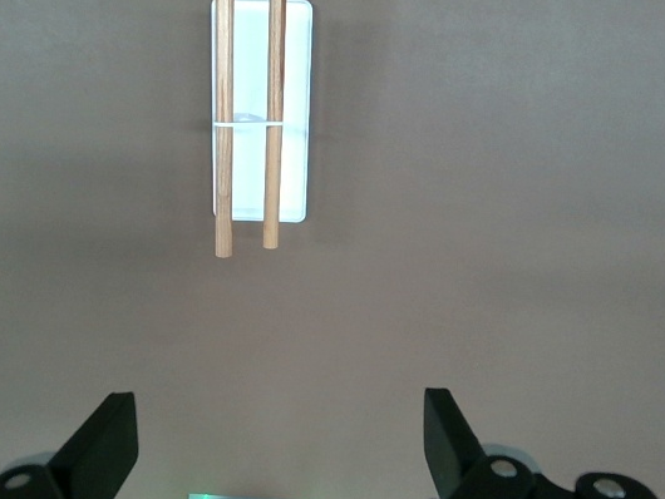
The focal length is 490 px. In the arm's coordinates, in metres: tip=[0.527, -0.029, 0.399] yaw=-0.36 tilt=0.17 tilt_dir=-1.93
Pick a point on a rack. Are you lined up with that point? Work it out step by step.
Rack: pixel (297, 98)
Spot straight below the gripper: (304, 181)
Error right in the image: about -0.005 m
Error up in the image: about 0.091 m
Image right, in the arm's axes = (cos(yaw), sin(yaw)) = (cos(-0.36), sin(-0.36)) = (0.936, -0.352)
Image up, in the arm's axes = (-sin(yaw), cos(yaw)) = (0.352, 0.936)
Move = error right * image right + error up * image up = -0.005 * (0.936, -0.352) + 0.091 * (0.352, 0.936) = (0.027, 0.087) m
New position = tip + move = (0.527, -0.029) + (0.027, 0.087) = (0.554, 0.058) m
Length of the move = sqrt(0.027^2 + 0.087^2) = 0.091 m
Lined up (within 0.02 m)? 0.091 >= 0.02, so no
